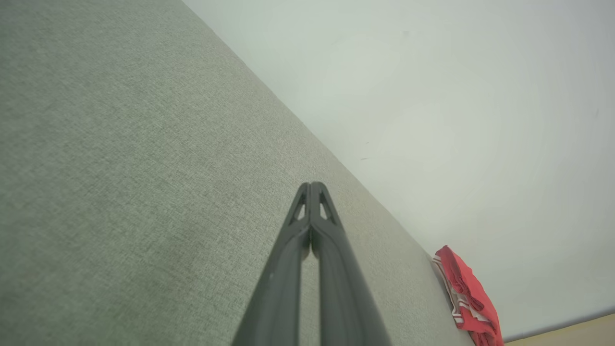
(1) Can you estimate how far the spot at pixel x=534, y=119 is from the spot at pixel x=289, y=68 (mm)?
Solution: 616 mm
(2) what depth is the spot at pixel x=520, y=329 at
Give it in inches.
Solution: 42.2 in
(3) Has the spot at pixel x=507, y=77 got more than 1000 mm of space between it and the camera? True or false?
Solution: False
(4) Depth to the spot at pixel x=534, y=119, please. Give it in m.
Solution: 0.557 m
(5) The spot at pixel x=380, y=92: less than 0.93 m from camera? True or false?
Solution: True
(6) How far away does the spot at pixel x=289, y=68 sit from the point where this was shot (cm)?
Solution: 54.5 cm
